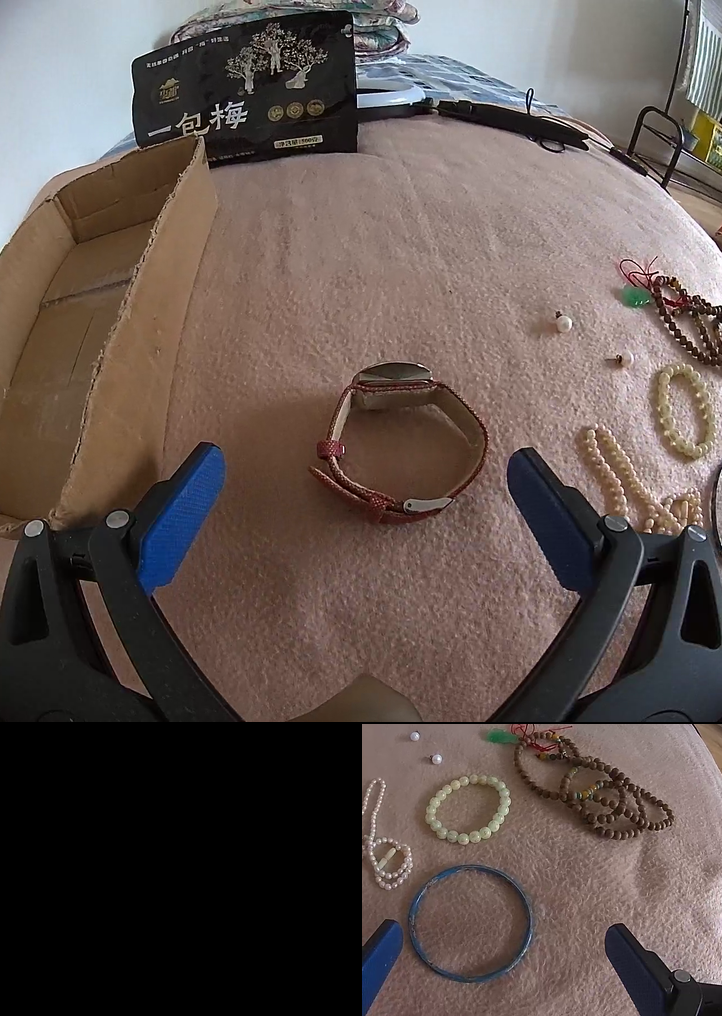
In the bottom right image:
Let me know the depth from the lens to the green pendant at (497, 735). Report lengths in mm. 196
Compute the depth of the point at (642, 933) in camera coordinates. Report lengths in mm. 147
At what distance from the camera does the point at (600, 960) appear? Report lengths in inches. 5.4
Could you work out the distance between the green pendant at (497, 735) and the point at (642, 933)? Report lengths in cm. 20.0
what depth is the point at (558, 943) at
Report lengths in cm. 13.7
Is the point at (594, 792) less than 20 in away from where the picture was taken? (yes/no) yes
